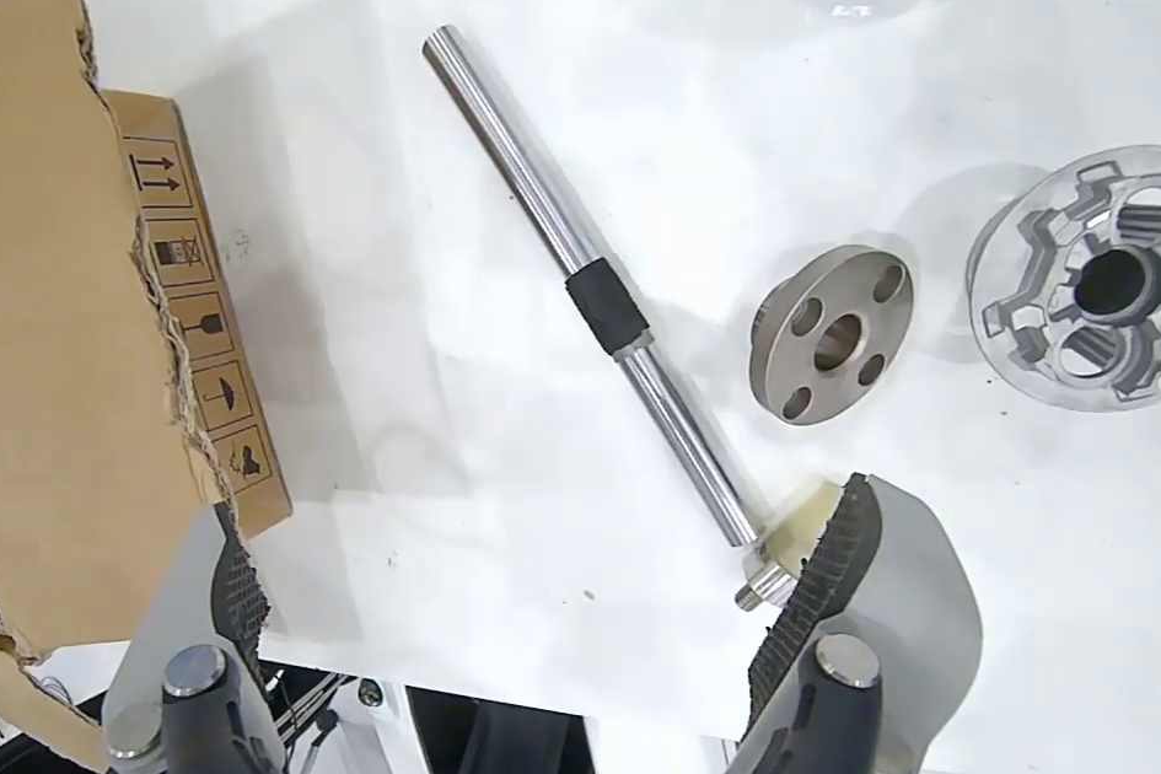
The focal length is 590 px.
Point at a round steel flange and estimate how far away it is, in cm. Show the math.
Pixel: (831, 336)
Edges: (759, 402), (901, 260)
Size in the image = √((901 − 759)² + (402 − 260)²) = 201 px
Real size ≈ 5.8 cm
Depth = focal length × real size / size in the image = 590 × 5.8 / 201 = 17.0 cm
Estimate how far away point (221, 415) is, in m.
0.332
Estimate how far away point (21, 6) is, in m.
0.158
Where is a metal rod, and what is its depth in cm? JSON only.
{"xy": [590, 297], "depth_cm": 22.3}
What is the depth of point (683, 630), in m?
0.277
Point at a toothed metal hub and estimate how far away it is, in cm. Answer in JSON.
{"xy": [1121, 280], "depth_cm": 11.4}
